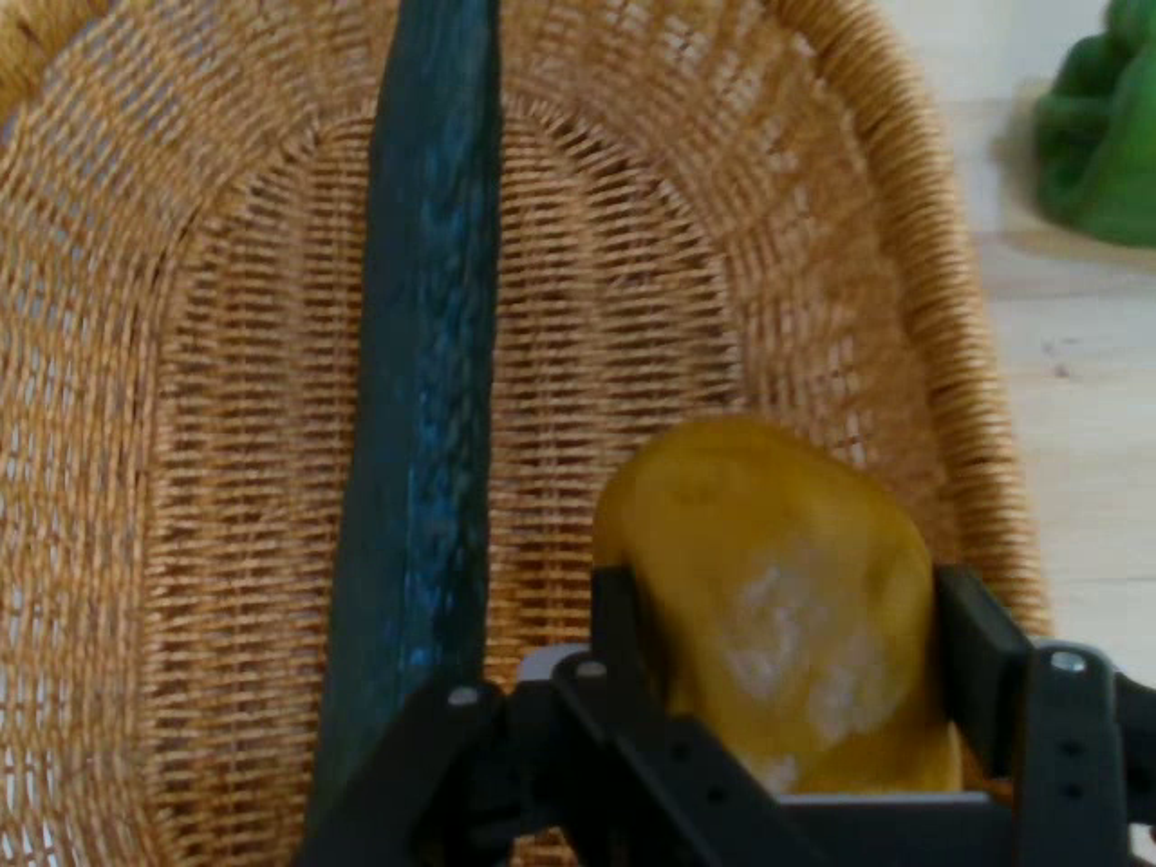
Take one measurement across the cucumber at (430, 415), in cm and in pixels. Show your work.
True span ≈ 3.4 cm
Opposite edges: (358, 409), (489, 421)
Span in pixels = √((489 − 358)² + (421 − 409)²) = 132 px
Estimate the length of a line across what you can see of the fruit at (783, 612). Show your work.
True span ≈ 4.3 cm
Opposite edges: (660, 633), (932, 588)
Span in pixels = √((932 − 660)² + (633 − 588)²) = 276 px
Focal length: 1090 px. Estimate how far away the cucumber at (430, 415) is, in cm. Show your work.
Depth = focal length × true span / span in pixels = 1090 × 3.4 / 132 = 28.1 cm
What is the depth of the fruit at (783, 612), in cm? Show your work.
Depth = focal length × true span / span in pixels = 1090 × 4.3 / 276 = 17.0 cm
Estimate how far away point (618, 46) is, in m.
0.349
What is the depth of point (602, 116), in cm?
35.7
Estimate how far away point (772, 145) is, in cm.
33.2
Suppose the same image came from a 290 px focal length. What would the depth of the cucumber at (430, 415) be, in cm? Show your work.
Depth = focal length × true span / span in pixels = 290 × 3.4 / 132 = 7.5 cm
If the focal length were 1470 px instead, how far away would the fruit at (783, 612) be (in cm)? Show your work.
Depth = focal length × true span / span in pixels = 1470 × 4.3 / 276 = 22.9 cm
